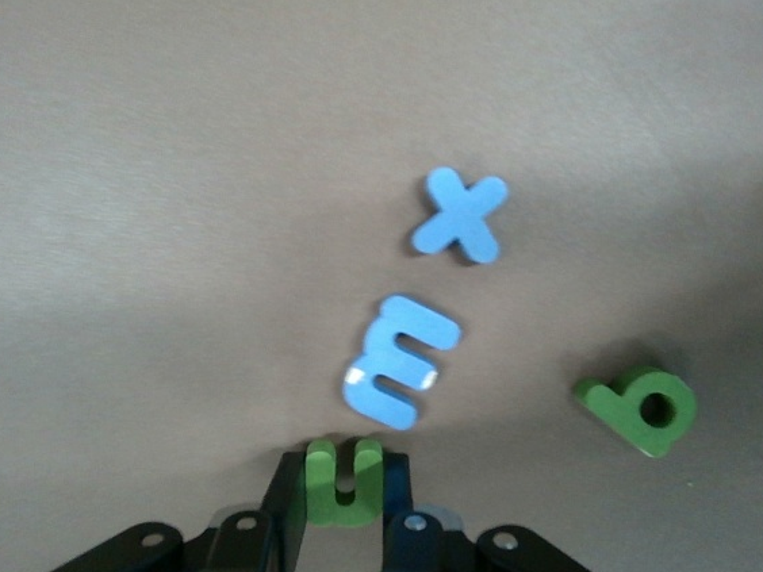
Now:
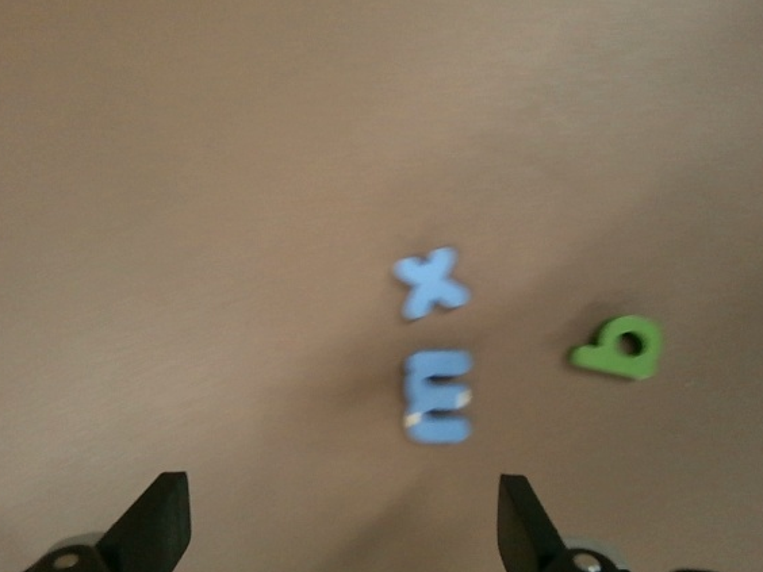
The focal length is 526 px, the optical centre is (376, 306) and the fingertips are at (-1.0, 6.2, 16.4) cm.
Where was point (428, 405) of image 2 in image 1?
[382, 367]
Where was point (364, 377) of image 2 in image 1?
[325, 297]
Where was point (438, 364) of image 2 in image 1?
[418, 323]
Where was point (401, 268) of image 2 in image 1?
[436, 182]
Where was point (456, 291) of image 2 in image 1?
[485, 243]
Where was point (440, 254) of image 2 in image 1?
[488, 188]
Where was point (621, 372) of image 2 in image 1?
[628, 437]
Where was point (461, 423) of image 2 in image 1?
[408, 409]
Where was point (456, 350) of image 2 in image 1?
[447, 317]
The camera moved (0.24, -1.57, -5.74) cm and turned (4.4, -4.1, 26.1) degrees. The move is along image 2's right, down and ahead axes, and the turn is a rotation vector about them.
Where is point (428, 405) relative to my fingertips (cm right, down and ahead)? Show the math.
In image 1: (382, 367)
Lens distortion: small
Without the rotation = (382, 367) rotated by (-4.4, 4.1, -26.1) degrees = (455, 390)
Disparity in x = 455 - 428 = 27 px
Pixels from centre = 455 - 376 = 79 px
Depth = (focal length * move right - pixels from centre * move ahead) / disparity = (526 * 0.24 - 79 * (-5.74)) / 27 = (126.24 - (-453.46)) / 27 = 579.7 / 27 = 21.5 cm
Right of the camera = (x - centre x) * depth / focal length = (428 - 376) * 21.5 / 526 = 2.1 cm
Down from the camera = (y - centre y) * depth / focal length = (405 - 306) * 21.5 / 526 = 4.0 cm
Offset = (right, down, depth) - fingertips = (2.1, 4.0, 21.5) - (-1.0, 6.2, 16.4) = (3.1, -2.2, 5.1) cm
Between the fingers? no
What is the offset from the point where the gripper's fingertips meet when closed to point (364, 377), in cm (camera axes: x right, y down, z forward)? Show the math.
In image 1: (325, 297)
Lens distortion: small
Without the rotation = (325, 297) rotated by (-4.4, 4.1, -26.1) degrees = (372, 351)
Disparity in y = 351 - 377 = -26 px
Pixels from centre = 351 - 306 = 45 px
Depth = (focal length * move down - pixels from centre * move ahead) / disparity = (526 * (-1.57) - 45 * (-5.74)) / (-26) = (-825.82 - (-258.3)) / (-26) = -567.52 / (-26) = 21.8 cm
Right of the camera = (x - centre x) * depth / focal length = (364 - 376) * 21.8 / 526 = -0.5 cm
Down from the camera = (y - centre y) * depth / focal length = (377 - 306) * 21.8 / 526 = 2.9 cm
Offset = (right, down, depth) - fingertips = (-0.5, 2.9, 21.8) - (-1.0, 6.2, 16.4) = (0.5, -3.3, 5.4) cm
Between the fingers? no
